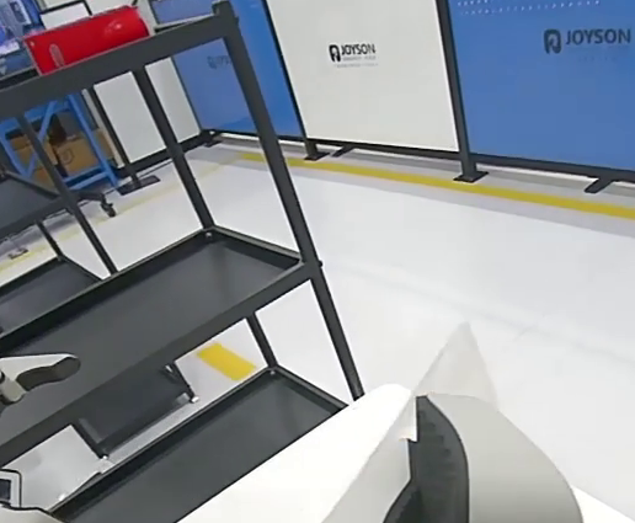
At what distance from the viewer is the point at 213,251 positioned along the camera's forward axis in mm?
1159

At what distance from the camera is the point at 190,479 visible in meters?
1.097

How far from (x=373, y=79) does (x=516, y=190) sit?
984mm

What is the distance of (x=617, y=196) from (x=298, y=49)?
6.511 feet

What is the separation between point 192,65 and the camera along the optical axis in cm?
414.8

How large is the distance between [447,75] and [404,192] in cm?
57.5

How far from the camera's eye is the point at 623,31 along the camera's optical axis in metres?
2.233

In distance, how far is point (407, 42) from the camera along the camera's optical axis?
3063mm

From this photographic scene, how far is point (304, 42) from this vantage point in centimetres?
362.6

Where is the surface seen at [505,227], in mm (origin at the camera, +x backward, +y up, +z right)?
(-2512, 133, 772)

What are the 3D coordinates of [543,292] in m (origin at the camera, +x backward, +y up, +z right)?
(-2.005, -0.110, 0.766)

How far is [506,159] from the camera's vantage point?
2890mm

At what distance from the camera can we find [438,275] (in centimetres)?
230.7

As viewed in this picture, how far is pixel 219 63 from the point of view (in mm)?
3953

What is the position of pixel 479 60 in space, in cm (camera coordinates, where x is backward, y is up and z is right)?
(-279.8, 86.5, 70.9)

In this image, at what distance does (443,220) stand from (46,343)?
1988 mm

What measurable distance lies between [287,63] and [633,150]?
2121mm

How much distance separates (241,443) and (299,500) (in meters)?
0.442
